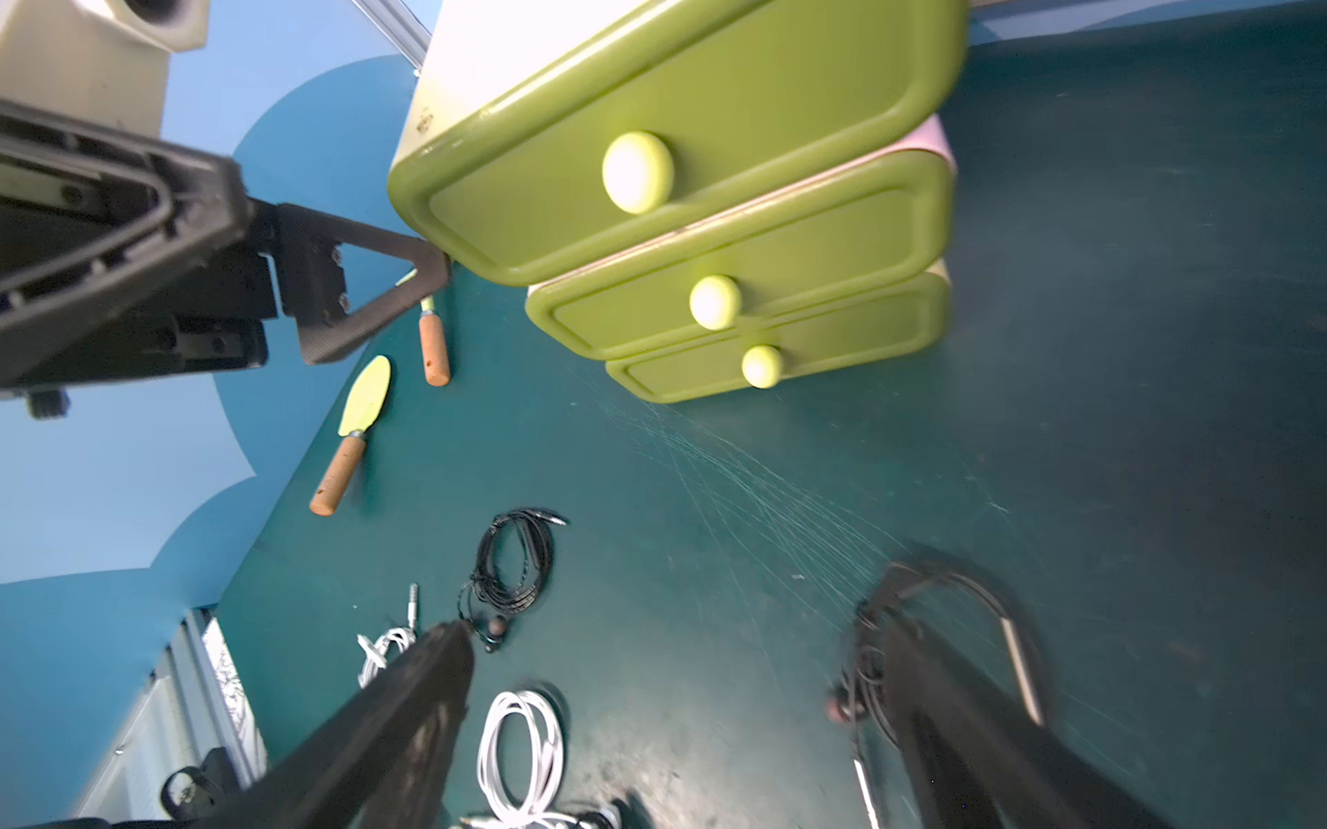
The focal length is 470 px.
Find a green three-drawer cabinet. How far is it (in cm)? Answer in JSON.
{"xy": [755, 130], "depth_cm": 15.2}
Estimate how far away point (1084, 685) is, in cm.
19.6
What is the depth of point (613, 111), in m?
0.148
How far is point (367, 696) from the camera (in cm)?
6.7
